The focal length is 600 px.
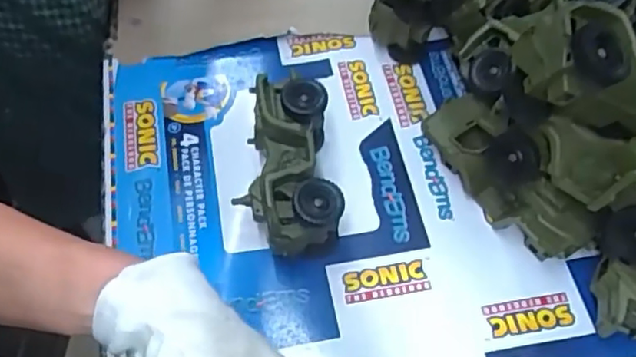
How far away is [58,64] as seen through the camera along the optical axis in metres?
0.717

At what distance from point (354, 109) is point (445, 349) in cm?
26.7

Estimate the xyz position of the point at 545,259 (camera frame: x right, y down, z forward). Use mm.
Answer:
(211, 75, 570)

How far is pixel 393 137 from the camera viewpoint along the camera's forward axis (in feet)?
2.115

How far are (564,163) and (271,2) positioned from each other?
431mm

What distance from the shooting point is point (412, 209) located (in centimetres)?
60.0

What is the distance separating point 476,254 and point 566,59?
0.211m

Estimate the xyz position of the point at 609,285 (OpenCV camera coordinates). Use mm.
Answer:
(234, 86, 499)

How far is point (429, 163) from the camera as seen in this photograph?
62.4 centimetres

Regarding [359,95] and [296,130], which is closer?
[296,130]

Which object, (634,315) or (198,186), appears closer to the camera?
(634,315)

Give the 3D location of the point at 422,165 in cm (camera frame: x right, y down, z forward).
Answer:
(10.7, -1.4, 62.5)

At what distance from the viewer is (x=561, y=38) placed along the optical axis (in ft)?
1.430

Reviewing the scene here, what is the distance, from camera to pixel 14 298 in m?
0.321

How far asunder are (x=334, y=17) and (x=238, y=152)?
260 millimetres

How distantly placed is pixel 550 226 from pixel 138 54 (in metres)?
0.509

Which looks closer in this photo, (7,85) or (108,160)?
(108,160)

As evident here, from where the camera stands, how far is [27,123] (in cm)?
77.8

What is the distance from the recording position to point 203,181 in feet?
1.984

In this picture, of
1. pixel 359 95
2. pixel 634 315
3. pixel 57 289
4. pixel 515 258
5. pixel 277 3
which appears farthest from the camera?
pixel 277 3

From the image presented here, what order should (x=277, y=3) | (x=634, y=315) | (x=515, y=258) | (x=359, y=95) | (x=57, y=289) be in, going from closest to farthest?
1. (x=57, y=289)
2. (x=634, y=315)
3. (x=515, y=258)
4. (x=359, y=95)
5. (x=277, y=3)

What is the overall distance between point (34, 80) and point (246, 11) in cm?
27.9

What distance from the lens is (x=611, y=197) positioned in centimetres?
47.4
